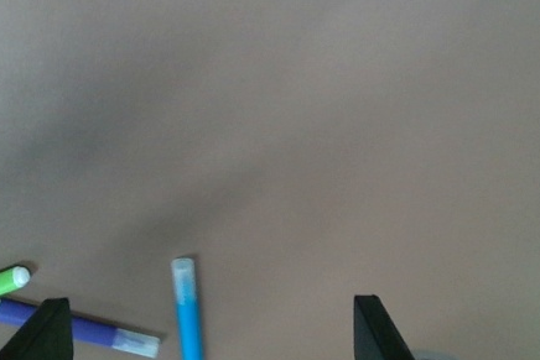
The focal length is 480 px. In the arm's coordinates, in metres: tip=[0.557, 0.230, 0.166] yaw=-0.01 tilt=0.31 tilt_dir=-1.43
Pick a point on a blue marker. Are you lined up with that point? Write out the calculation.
Blue marker: pixel (185, 283)
Where the gripper would land: (212, 117)
Error right in the picture: about -0.026 m
Error up in the picture: about -0.134 m
Picture right, in the arm's axes = (cos(yaw), sin(yaw)) = (cos(-0.01), sin(-0.01)) = (1.000, -0.010)
Picture up, in the arm's axes = (-sin(yaw), cos(yaw)) = (0.010, 1.000)
Move = error right * picture right + error up * picture up = -0.026 * (1.000, -0.010) + (-0.134) * (0.010, 1.000) = (-0.027, -0.134) m
New position = tip + move = (0.557, 0.230) + (-0.027, -0.134) = (0.530, 0.096) m
Length of the move = sqrt((-0.027)^2 + (-0.134)^2) = 0.137 m
Lined up (within 0.02 m)? 0.137 >= 0.02, so no
